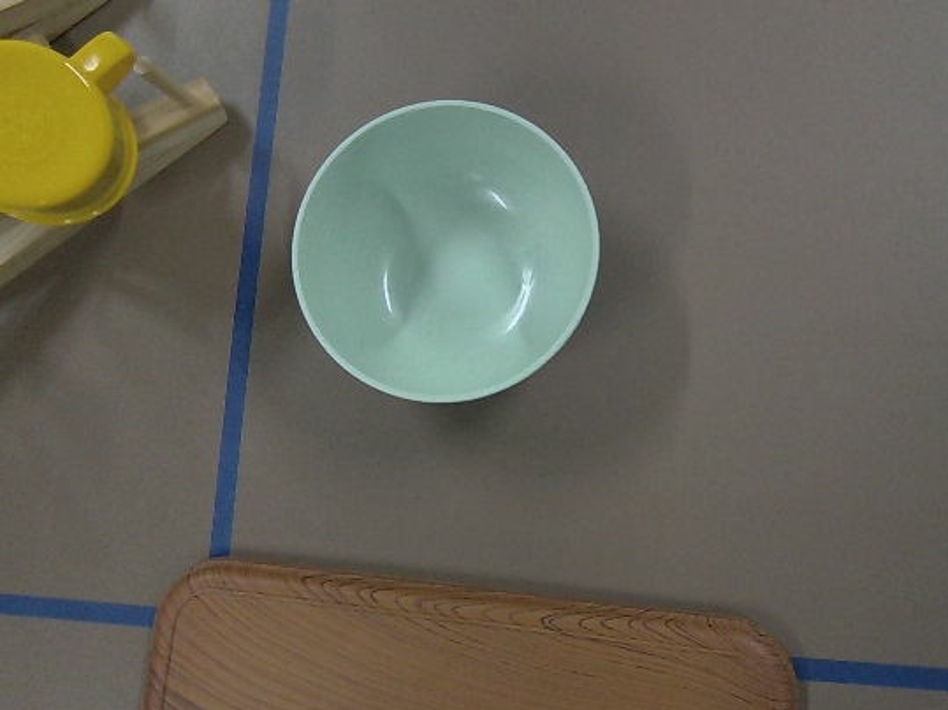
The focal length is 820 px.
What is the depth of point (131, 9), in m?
0.449
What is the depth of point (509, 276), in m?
0.406
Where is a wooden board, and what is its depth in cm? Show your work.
Pixel: (294, 677)
Opposite edges: (150, 673), (792, 673)
Size in pixels = 792 − 150 = 642 px
True size ≈ 29.9 cm
Depth = focal length × true size ÷ size in pixels = 820 × 29.9 ÷ 642 = 38.2 cm
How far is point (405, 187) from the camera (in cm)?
40.1
